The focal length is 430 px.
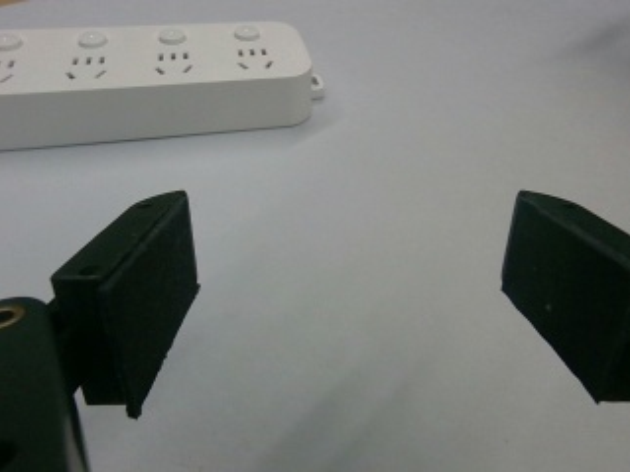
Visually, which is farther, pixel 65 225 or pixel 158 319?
pixel 65 225

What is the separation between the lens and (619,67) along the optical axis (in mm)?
321

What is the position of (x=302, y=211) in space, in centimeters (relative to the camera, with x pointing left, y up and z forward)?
(0.6, 1.2, 20.6)

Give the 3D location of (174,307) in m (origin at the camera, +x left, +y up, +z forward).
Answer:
(0.031, -0.016, 0.094)

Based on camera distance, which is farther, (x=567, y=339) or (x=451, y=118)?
(x=451, y=118)

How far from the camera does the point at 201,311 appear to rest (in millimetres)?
168

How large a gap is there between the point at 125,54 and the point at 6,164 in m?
0.08

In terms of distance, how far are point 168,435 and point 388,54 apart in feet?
0.94

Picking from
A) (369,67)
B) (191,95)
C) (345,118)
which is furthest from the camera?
(369,67)

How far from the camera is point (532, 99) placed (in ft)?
0.94

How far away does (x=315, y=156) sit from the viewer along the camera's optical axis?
0.767ft

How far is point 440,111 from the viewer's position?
26.9 cm

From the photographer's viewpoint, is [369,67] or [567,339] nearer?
[567,339]

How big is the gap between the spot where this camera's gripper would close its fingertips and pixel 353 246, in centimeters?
8.2

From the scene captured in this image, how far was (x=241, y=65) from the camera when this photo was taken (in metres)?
0.23

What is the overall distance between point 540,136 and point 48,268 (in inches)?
10.61

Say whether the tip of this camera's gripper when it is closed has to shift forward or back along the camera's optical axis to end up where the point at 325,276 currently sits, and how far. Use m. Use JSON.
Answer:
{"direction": "forward", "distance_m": 0.070}

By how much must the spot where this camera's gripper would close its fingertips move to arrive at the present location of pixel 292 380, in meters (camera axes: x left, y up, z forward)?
(0.019, -0.049, 0.039)

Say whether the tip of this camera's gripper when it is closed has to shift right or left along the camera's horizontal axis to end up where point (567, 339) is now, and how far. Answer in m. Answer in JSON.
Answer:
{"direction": "right", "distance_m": 0.040}

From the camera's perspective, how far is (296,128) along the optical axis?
0.818 ft

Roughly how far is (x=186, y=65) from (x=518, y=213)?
0.19 metres

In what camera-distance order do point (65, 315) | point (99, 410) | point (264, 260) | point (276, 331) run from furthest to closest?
1. point (264, 260)
2. point (276, 331)
3. point (99, 410)
4. point (65, 315)

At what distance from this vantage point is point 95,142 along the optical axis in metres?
0.23

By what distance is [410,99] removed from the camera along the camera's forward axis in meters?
0.28

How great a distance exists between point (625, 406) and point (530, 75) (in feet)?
0.79

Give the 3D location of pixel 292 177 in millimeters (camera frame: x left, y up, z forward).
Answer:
(12, 30, 221)

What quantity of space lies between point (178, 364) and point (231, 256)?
0.05 meters
